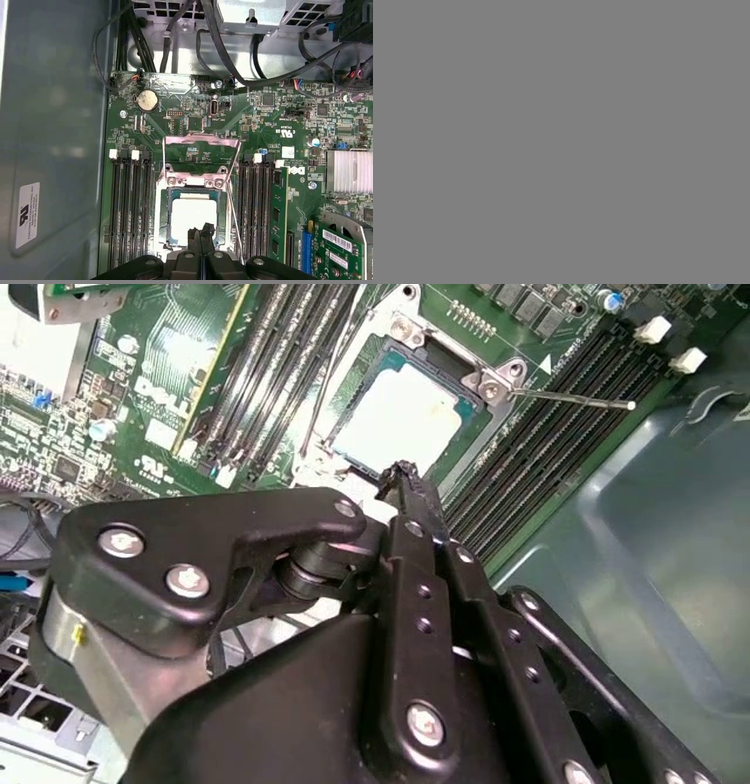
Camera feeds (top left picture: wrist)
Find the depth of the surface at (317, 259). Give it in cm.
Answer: 21.2 cm
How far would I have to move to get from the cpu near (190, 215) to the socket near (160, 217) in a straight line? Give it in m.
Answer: 0.031 m
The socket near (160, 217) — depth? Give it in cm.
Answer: 22.8 cm
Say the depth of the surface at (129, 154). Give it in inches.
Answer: 8.8 in
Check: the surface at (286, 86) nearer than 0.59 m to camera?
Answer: Yes
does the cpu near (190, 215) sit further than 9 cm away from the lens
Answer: Yes
